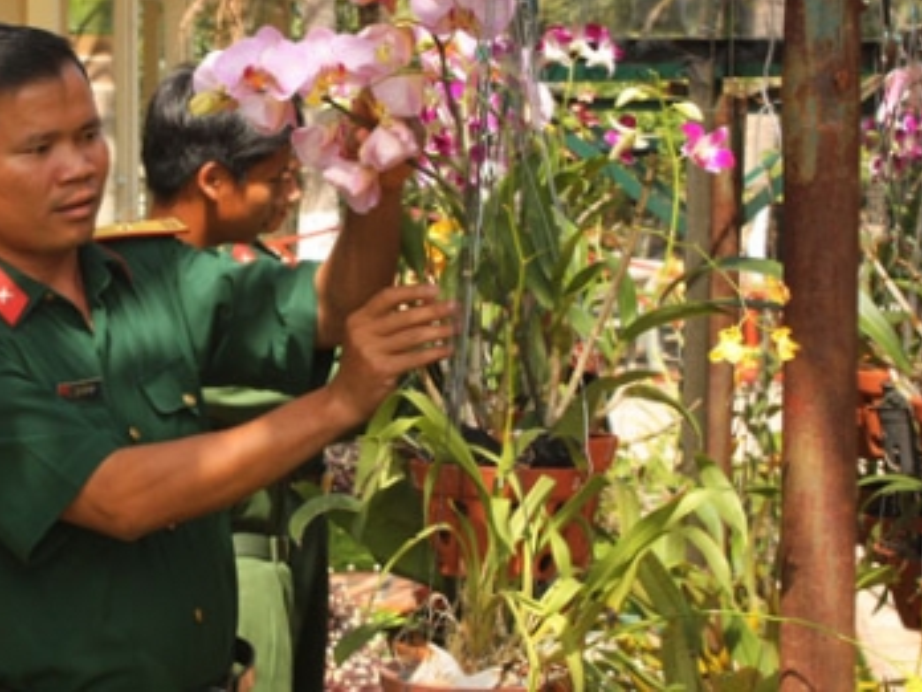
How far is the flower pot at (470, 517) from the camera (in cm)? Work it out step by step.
Edges: (410, 477), (617, 449)
Physical span ≈ 24.9 cm
Span in the image = √((617 - 410)² + (477 - 449)²) = 209 px
Focal length ≈ 2120 px
Depth = focal length × physical span / span in the image = 2120 × 24.9 / 209 = 252.6 cm
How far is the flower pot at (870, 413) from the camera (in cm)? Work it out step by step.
Edges: (874, 367), (872, 458)
Physical span ≈ 17.1 cm
Span in the image = √((874 - 872)² + (458 - 367)²) = 91 px
Depth = focal length × physical span / span in the image = 2120 × 17.1 / 91 = 398.4 cm
